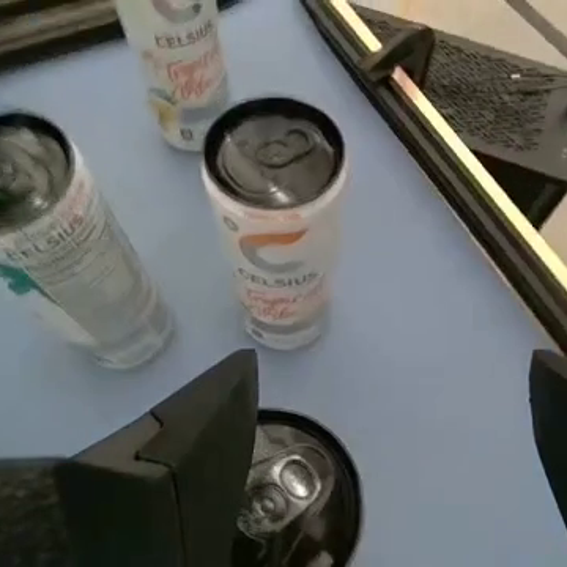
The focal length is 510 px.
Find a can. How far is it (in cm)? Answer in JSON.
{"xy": [170, 25], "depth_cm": 28.5}
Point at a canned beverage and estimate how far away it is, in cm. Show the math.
Position in the image: (8, 202)
Edges: (3, 284), (101, 197)
Size in the image = √((101 - 3)² + (284 - 197)²) = 131 px
Real size ≈ 5.0 cm
Depth = focal length · real size / size in the image = 510 · 5.0 / 131 = 19.5 cm
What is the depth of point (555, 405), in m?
0.090
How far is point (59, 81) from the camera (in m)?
0.398
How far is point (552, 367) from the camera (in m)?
0.093
